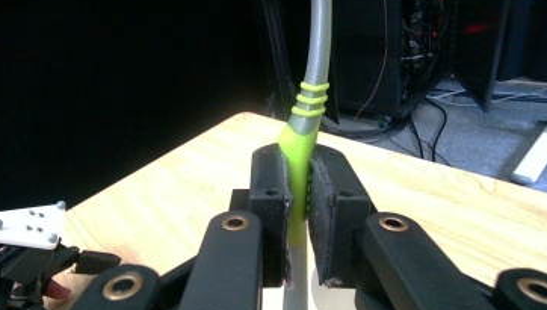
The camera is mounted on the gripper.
If I drew a straight line from the point at [136, 182] to the point at [301, 227], how long would it be in inches? A rough figure will do. Just the number. -> 18
Of the green-and-grey plastic toothbrush at [304, 121] and the point at [499, 173], which sits deeper in the scene? -> point at [499, 173]
Which is nearer to the camera, would you say: the point at [91, 274] or the point at [336, 50]? -> point at [91, 274]
From the camera, how far is the point at [301, 227] in inches? A rough figure will do. Just the number. -> 4
Quick one: depth of the point at [50, 301] in inches? A rough figure will do. Just the number. -> 13
